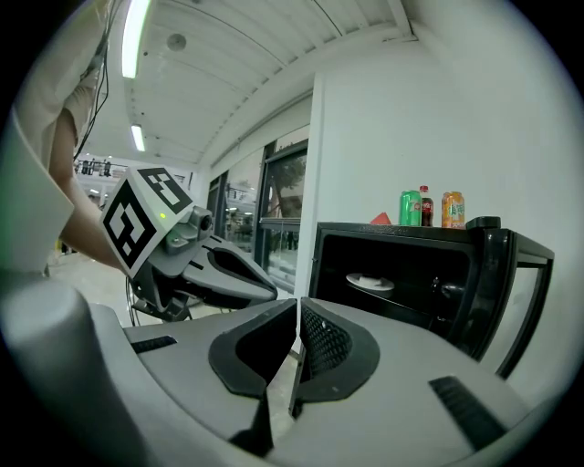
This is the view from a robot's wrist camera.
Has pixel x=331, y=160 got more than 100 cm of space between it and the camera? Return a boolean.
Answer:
false
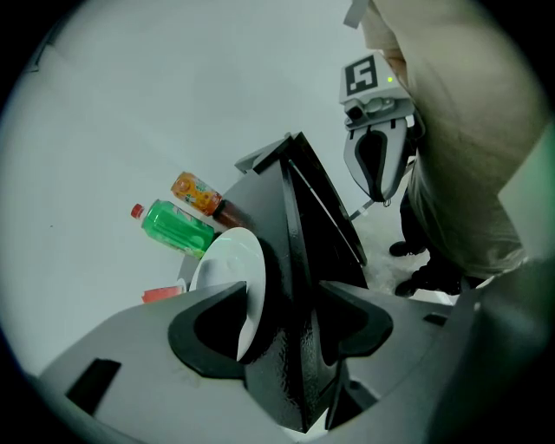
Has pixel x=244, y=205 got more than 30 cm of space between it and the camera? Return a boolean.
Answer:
false
